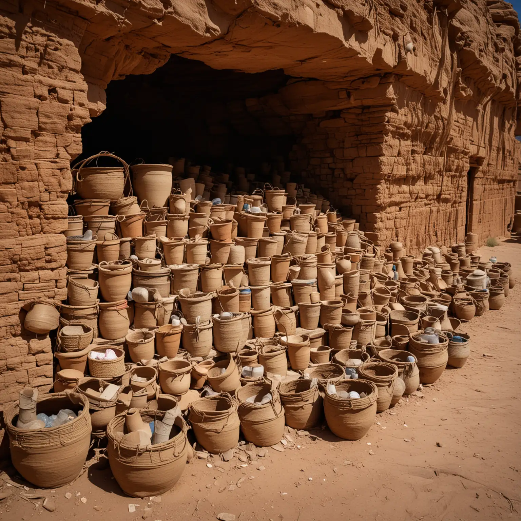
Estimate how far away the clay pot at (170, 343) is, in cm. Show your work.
Endpoints: (168, 324), (168, 358)
Real span ≈ 38.1 cm
Apparent span = 358 − 324 = 34 px
Focal length ≈ 440 px
Depth = focal length × real span / apparent span = 440 × 38.1 / 34 = 493.1 cm
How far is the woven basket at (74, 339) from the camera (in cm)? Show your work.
Endpoints: (57, 338), (93, 338)
Real span ≈ 35.3 cm
Apparent span = 93 − 57 = 36 px
Depth = focal length × real span / apparent span = 440 × 35.3 / 36 = 431.4 cm
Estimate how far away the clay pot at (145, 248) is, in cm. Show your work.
Endpoints: (143, 236), (143, 259)
Real span ≈ 28.0 cm
Apparent span = 259 − 236 = 23 px
Depth = focal length × real span / apparent span = 440 × 28.0 / 23 = 535.7 cm
